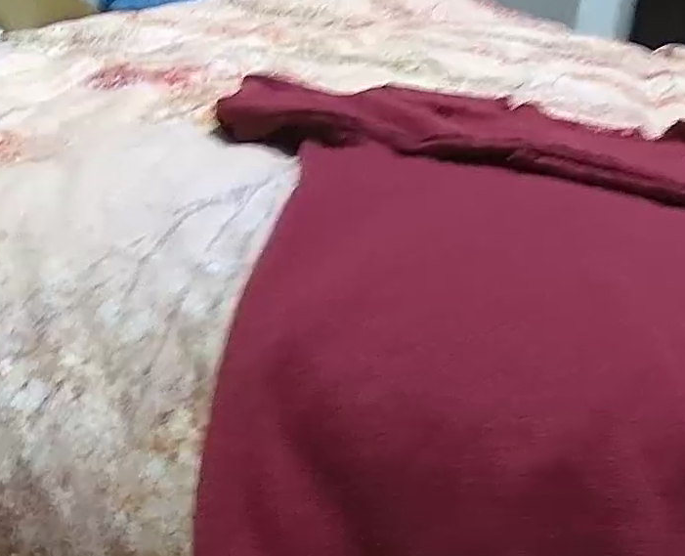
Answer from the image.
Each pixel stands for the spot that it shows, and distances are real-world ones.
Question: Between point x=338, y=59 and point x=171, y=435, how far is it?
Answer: About 61.6 cm, straight-line.

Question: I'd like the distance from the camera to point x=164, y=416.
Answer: Approximately 24.2 cm.

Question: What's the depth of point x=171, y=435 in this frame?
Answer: Around 23.7 cm.

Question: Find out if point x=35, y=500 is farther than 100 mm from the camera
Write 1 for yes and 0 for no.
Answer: 1

